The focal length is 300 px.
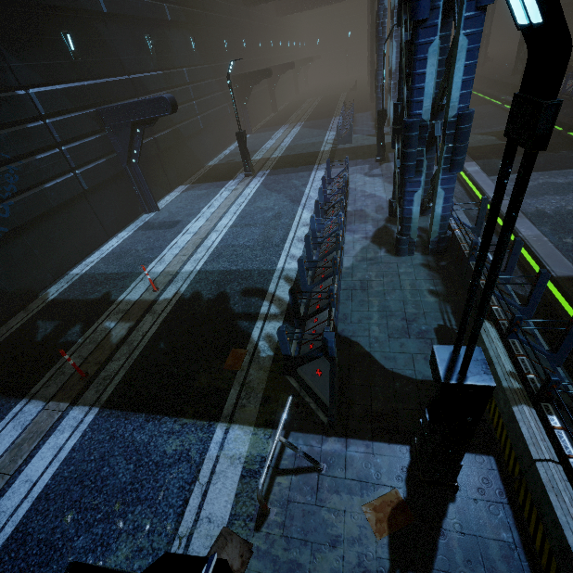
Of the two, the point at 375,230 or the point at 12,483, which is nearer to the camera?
the point at 12,483

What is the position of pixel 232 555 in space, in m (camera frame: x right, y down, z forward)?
(-0.75, 3.67, 4.09)

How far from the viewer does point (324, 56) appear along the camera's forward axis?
64345mm

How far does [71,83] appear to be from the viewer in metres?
11.8

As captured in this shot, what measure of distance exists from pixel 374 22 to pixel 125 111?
90.0 feet

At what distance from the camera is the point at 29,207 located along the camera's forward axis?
33.4 ft

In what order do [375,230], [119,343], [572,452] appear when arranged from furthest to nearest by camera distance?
[375,230] → [119,343] → [572,452]

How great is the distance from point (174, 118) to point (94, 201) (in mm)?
8706

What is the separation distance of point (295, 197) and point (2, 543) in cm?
1337

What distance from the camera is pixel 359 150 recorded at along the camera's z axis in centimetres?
1842

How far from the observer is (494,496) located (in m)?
4.16

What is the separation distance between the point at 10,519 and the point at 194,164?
798 inches

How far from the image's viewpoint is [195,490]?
4.80m

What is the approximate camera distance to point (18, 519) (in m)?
4.88

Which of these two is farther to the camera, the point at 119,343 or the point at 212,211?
the point at 212,211

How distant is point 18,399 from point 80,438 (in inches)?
97.8

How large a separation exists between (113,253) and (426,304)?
12.0 meters

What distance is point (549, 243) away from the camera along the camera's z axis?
8.86 m

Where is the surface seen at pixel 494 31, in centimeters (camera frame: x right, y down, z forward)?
(4025, -4933, 5739)

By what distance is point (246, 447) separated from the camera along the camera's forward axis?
17.1 feet

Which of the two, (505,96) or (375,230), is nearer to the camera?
(375,230)

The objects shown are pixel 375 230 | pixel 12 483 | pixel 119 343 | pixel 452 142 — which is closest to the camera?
pixel 12 483

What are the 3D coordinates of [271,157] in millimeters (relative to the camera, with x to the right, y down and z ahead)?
(-1109, -9171, 20885)
